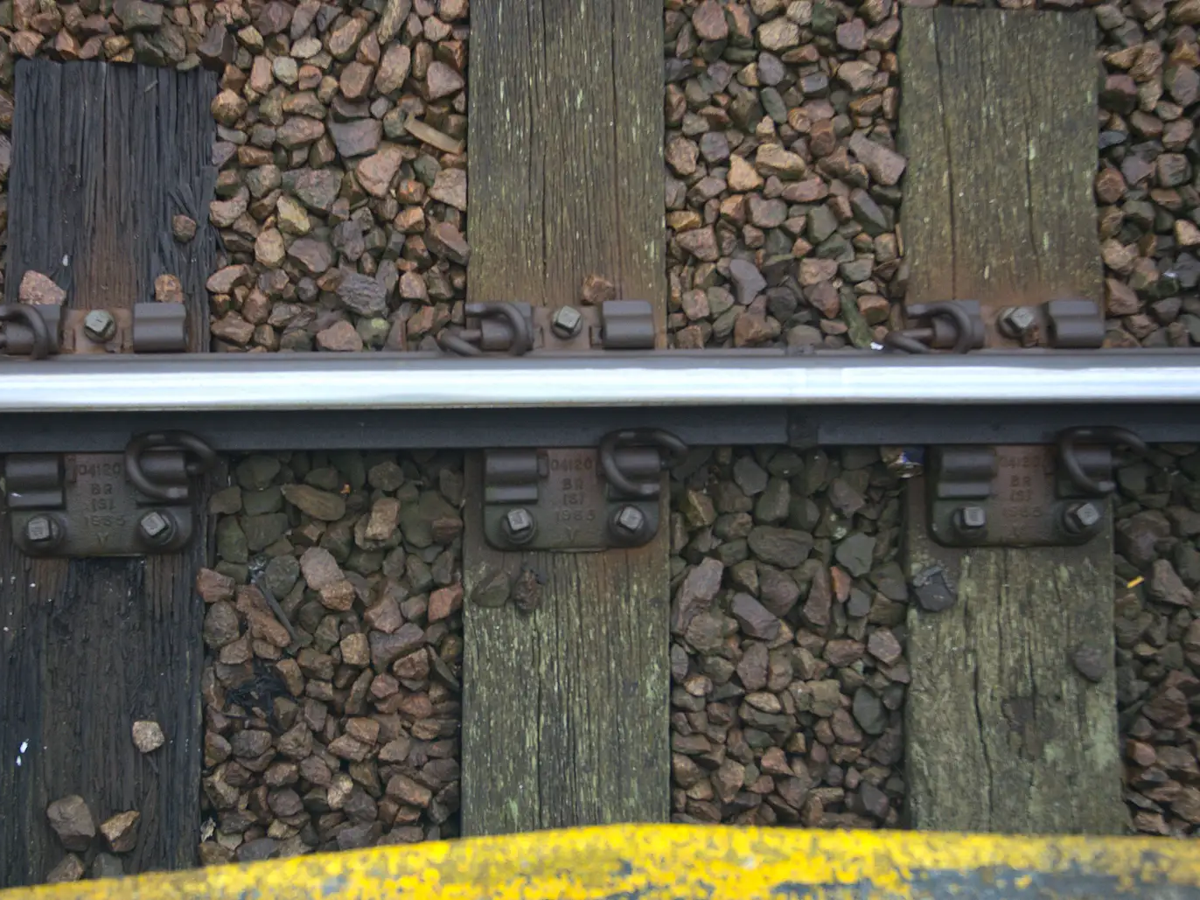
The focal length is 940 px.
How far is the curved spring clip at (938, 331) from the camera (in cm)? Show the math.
Edges: (885, 338), (984, 336)
True span ≈ 24.7 cm
Apparent span = √((984 - 885)² + (338 - 336)²) = 99 px
Depth = focal length × true span / apparent span = 940 × 24.7 / 99 = 234.5 cm
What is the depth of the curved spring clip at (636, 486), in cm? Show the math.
Edges: (598, 448), (689, 448)
True span ≈ 22.1 cm
Apparent span = 689 - 598 = 91 px
Depth = focal length × true span / apparent span = 940 × 22.1 / 91 = 228.3 cm
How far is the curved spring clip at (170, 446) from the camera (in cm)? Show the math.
Edges: (124, 458), (215, 458)
True span ≈ 21.5 cm
Apparent span = 215 - 124 = 91 px
Depth = focal length × true span / apparent span = 940 × 21.5 / 91 = 222.1 cm
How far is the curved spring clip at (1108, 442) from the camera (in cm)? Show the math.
Edges: (1058, 455), (1148, 455)
True span ≈ 22.4 cm
Apparent span = 1148 - 1058 = 90 px
Depth = focal length × true span / apparent span = 940 × 22.4 / 90 = 234.0 cm
